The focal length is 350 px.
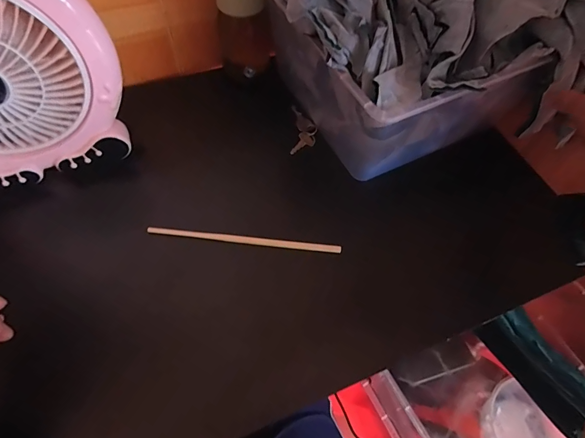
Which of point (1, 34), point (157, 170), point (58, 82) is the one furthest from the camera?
point (157, 170)

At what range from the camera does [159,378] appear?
0.42 metres

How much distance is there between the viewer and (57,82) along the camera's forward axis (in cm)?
36.3

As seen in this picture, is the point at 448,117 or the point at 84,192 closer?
the point at 448,117

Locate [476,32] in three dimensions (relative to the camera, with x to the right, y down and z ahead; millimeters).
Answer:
(189, -192, 357)

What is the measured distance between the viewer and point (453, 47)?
346mm

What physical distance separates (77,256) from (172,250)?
0.14 meters

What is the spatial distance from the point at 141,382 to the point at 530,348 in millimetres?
528

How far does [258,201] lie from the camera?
0.61 m

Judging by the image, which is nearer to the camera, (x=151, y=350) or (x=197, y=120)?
(x=151, y=350)

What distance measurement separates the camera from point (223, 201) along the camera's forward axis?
57.8cm

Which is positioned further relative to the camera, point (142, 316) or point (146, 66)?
point (146, 66)

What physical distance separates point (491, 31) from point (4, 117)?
0.51 meters

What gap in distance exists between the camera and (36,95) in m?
0.36

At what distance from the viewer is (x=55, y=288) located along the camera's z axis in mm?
454

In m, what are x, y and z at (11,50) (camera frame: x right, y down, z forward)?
(-0.263, -0.158, 0.326)

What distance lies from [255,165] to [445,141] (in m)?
0.29

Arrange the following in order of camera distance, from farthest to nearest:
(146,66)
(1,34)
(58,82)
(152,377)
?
(146,66), (152,377), (58,82), (1,34)

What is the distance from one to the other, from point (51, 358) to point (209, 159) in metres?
0.33

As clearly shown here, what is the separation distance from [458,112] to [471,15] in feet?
0.33

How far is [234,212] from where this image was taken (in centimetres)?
59.5

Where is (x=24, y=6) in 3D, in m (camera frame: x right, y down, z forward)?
(-0.241, -0.191, 0.311)

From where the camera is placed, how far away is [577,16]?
0.35 metres
